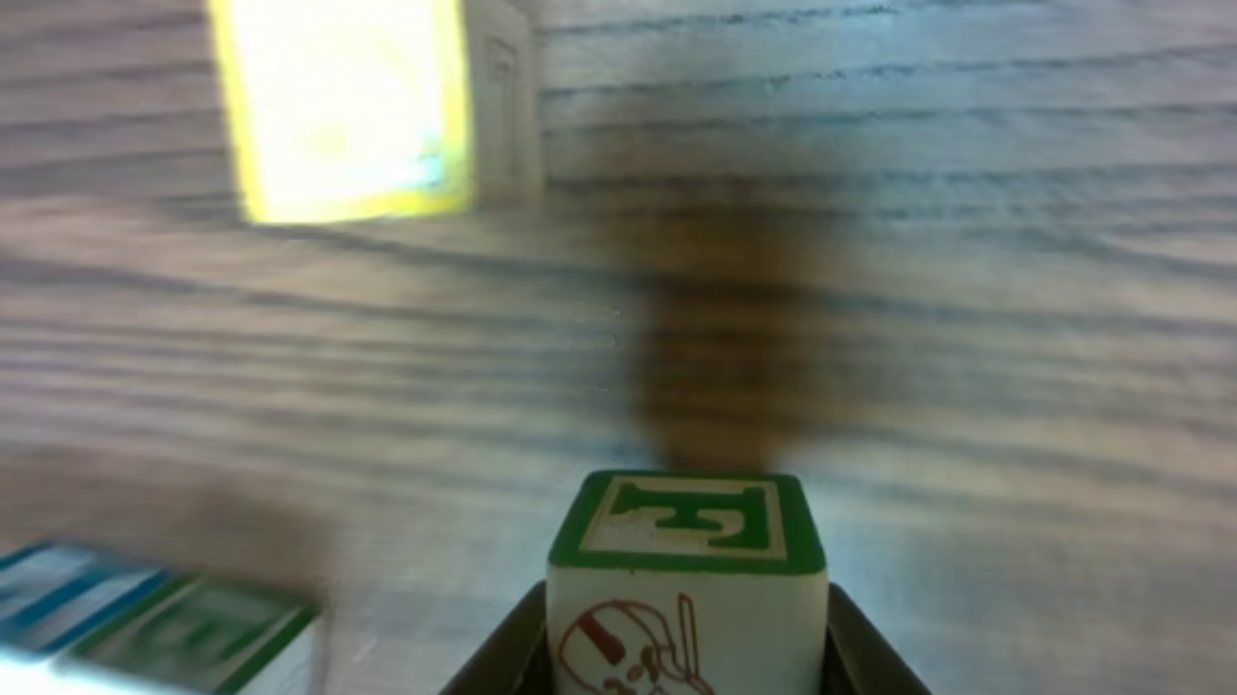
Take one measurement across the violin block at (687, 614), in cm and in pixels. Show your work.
Actual size ~ 3.1 cm
Edge pixels: (547, 614), (825, 614)
Apparent size = 825 - 547 = 278 px
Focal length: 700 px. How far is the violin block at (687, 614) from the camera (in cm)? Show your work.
Distance = focal length * actual size / apparent size = 700 * 3.1 / 278 = 7.8 cm
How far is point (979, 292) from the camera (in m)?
0.111
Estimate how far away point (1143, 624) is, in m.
0.122
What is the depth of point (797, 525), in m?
0.090
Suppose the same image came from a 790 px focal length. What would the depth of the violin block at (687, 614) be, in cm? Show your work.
Distance = focal length * actual size / apparent size = 790 * 3.1 / 278 = 8.8 cm
